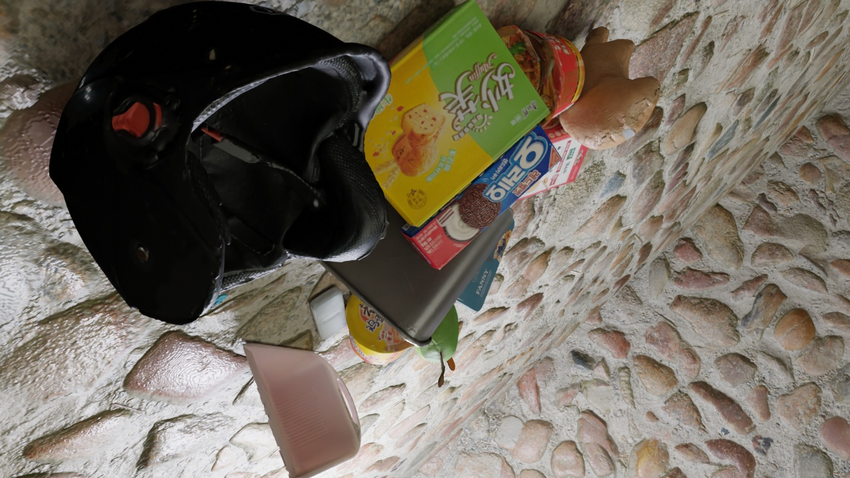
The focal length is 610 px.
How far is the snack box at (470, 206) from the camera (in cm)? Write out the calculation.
Opposite edges: (417, 252), (555, 149)
Actual size ≈ 20.8 cm
Apparent size = sqrt((555 - 417)^2 + (252 - 149)^2) = 172 px
Distance from the camera = focal length * actual size / apparent size = 610 * 20.8 / 172 = 73.8 cm
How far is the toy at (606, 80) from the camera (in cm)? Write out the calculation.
Opposite edges: (632, 41), (583, 145)
Actual size ≈ 16.5 cm
Apparent size = sqrt((632 - 583)^2 + (145 - 41)^2) = 115 px
Distance from the camera = focal length * actual size / apparent size = 610 * 16.5 / 115 = 87.5 cm
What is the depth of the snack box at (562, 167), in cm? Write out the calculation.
Opposite edges: (557, 123), (530, 197)
Actual size ≈ 12.2 cm
Apparent size = sqrt((557 - 530)^2 + (197 - 123)^2) = 79 px
Distance from the camera = focal length * actual size / apparent size = 610 * 12.2 / 79 = 94.2 cm
